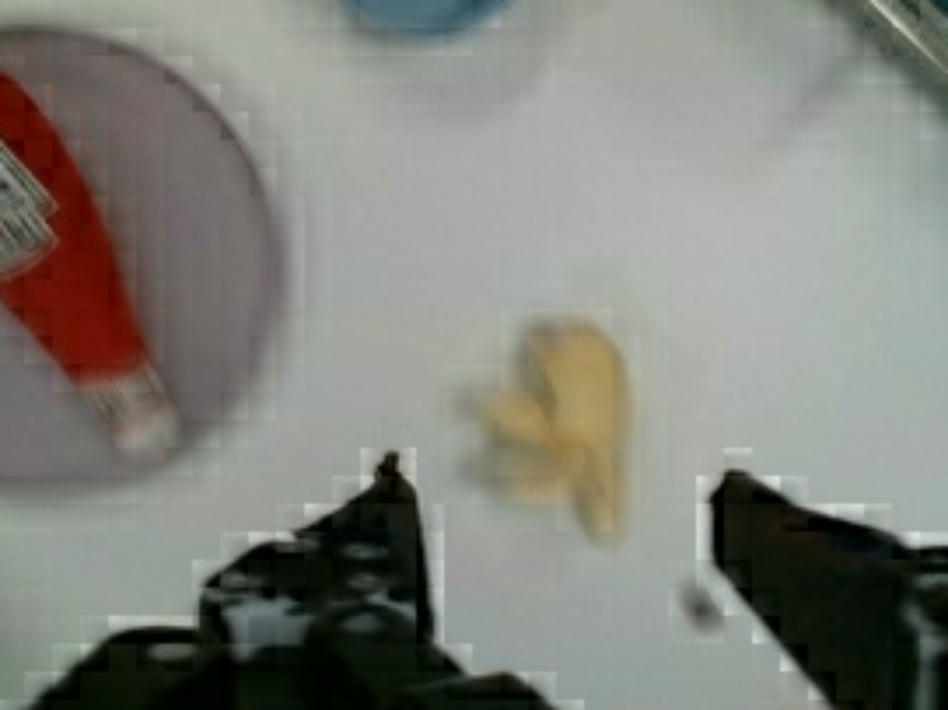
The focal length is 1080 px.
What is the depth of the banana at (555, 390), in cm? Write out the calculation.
True size ≈ 9.2 cm
Edge pixels: (551, 499), (558, 325)
Size in the image = √((558 − 551)² + (499 − 325)²) = 174 px
Distance from the camera = focal length × true size ÷ size in the image = 1080 × 9.2 ÷ 174 = 57.1 cm
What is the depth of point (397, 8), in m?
0.55
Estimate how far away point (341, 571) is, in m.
0.12
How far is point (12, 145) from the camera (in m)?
0.54
